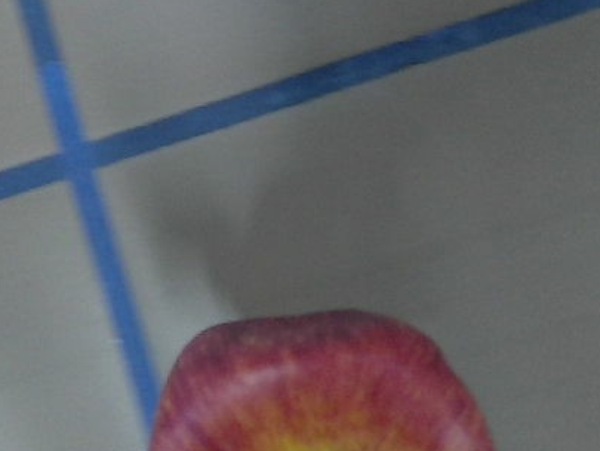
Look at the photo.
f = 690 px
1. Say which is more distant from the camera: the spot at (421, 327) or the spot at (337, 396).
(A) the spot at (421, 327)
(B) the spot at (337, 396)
A
